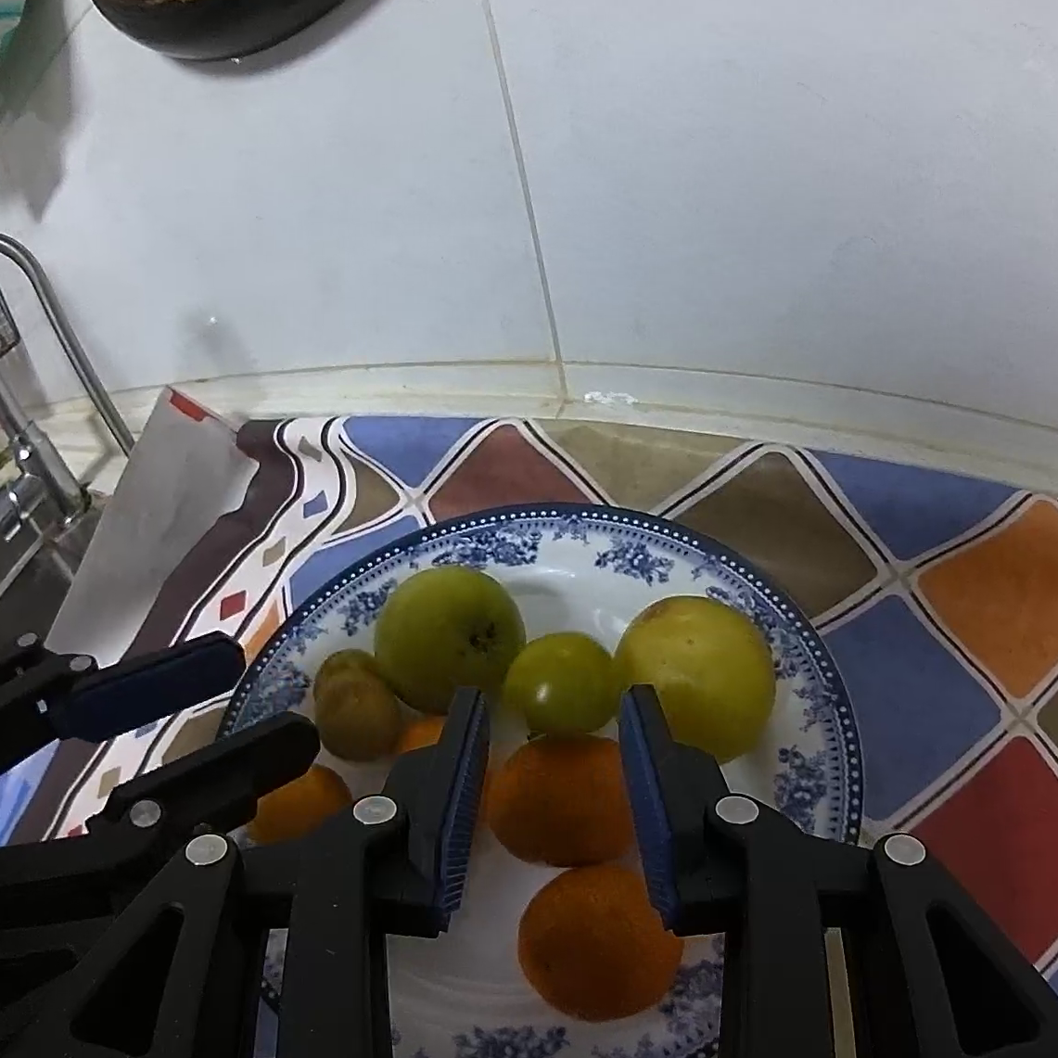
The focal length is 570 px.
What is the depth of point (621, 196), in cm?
17.3
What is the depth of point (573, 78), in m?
0.144
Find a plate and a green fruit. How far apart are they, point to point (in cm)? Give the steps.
Plate: at (470, 1033), depth ≈ 10.9 cm
Green fruit: at (450, 628), depth ≈ 16.7 cm
Difference across the image ≈ 10.4 cm
Depth difference = 16.7 − 10.9 = 5.8 cm
Total distance = √(difference across the image² + depth difference²) = √(10.4² + 5.8²) = 11.9 cm
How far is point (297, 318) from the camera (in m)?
0.268
